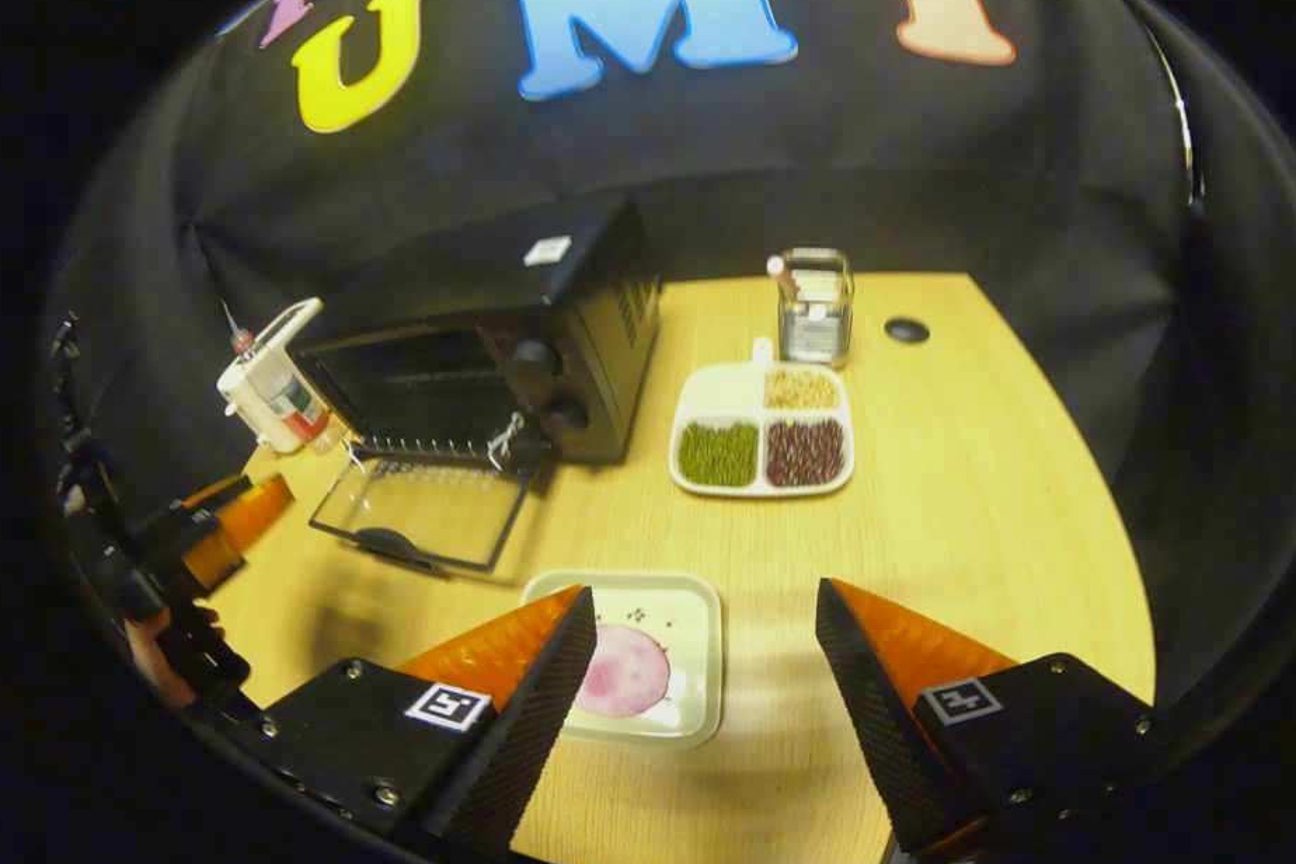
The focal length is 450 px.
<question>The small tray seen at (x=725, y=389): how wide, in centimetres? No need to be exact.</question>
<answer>approx. 16 centimetres</answer>
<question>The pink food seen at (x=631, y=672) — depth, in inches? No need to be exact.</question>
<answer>approx. 10 inches</answer>
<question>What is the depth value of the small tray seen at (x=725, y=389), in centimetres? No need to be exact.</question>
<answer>approx. 43 centimetres</answer>
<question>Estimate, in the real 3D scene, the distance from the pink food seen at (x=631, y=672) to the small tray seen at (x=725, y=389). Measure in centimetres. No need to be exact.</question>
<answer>approx. 29 centimetres</answer>
